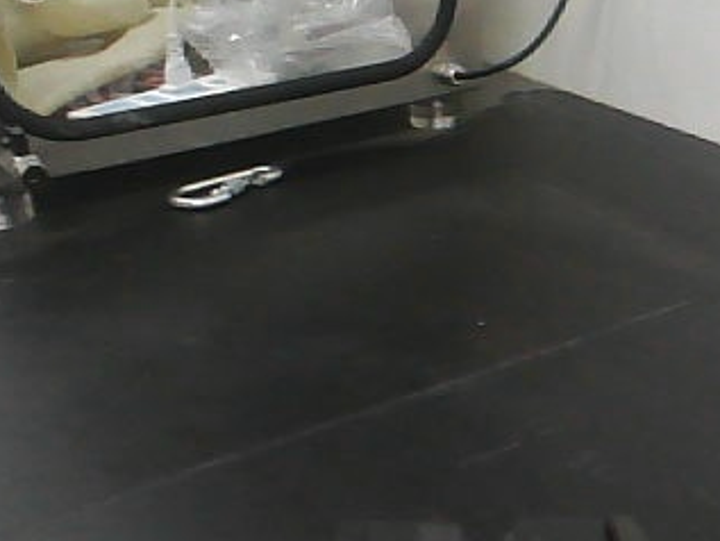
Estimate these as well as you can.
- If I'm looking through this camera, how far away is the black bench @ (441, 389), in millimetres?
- 593 mm
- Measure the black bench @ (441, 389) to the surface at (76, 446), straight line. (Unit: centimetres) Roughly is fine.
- 19 cm
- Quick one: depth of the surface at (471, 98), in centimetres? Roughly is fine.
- 111 cm
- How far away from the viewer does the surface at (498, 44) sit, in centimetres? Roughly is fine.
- 114 cm
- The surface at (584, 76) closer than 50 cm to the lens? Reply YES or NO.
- NO
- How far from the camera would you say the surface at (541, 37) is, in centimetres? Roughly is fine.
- 105 cm
